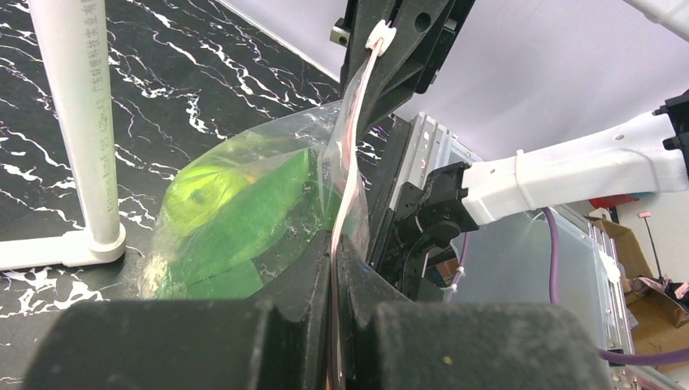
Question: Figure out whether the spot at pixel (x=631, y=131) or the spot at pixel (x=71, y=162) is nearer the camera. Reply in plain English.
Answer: The spot at pixel (x=71, y=162) is nearer.

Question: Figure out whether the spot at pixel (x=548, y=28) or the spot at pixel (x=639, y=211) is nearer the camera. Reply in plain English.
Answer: The spot at pixel (x=548, y=28) is nearer.

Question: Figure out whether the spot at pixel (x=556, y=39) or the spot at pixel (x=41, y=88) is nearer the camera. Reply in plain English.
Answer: The spot at pixel (x=41, y=88) is nearer.

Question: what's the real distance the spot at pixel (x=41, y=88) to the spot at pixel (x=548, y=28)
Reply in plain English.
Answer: About 692 mm apart.

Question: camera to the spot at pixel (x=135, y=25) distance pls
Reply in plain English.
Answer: About 500 mm from the camera.

